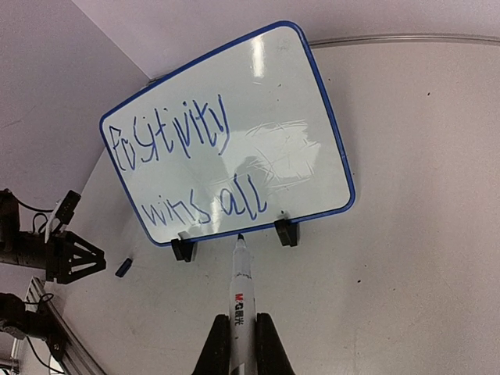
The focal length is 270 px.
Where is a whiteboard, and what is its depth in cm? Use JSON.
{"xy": [281, 101], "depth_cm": 25.3}
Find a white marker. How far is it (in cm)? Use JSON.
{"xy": [242, 290], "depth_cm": 10.1}
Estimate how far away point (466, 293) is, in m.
0.192
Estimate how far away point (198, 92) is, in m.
0.277
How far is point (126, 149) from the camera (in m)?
0.341
